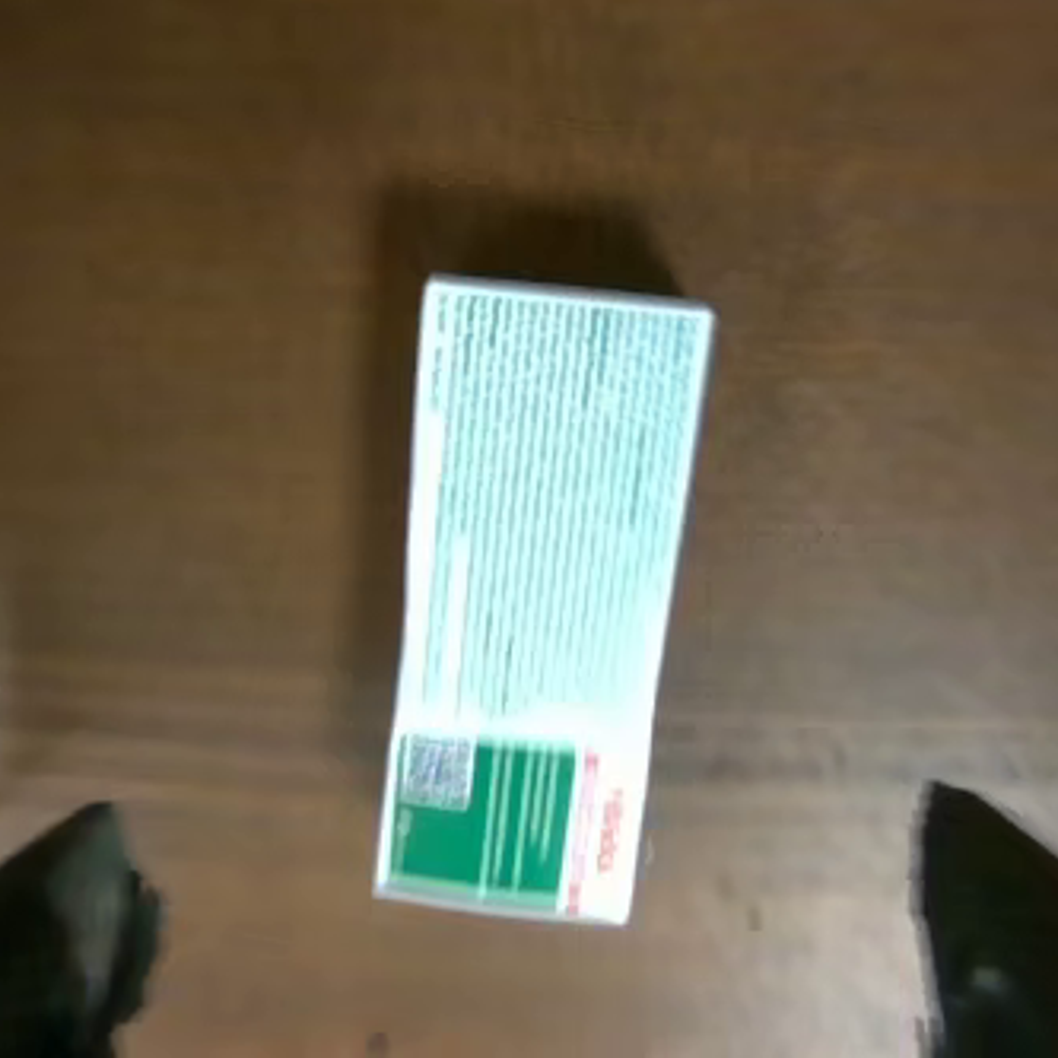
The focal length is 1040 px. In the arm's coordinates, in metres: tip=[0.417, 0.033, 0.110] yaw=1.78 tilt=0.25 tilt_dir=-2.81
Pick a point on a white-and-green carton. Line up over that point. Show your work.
White-and-green carton: at (560, 370)
Going straight down, the gripper lands at: (501, 578)
Offset right in the picture: about 0.010 m
Offset up in the picture: about 0.039 m
Picture right, in the arm's axes = (cos(yaw), sin(yaw)) = (cos(1.78), sin(1.78)) = (-0.208, 0.978)
Picture up, in the arm's axes = (-sin(yaw), cos(yaw)) = (-0.978, -0.208)
Move = offset right * picture right + offset up * picture up = 0.010 * (-0.208, 0.978) + 0.039 * (-0.978, -0.208) = (-0.040, 0.002) m
Goal = tip + move = (0.417, 0.033) + (-0.040, 0.002) = (0.377, 0.035) m
Length of the move = sqrt((-0.040)^2 + 0.002^2) = 0.040 m
Already lined up (within 0.02 m)? 0.040 >= 0.02, so no
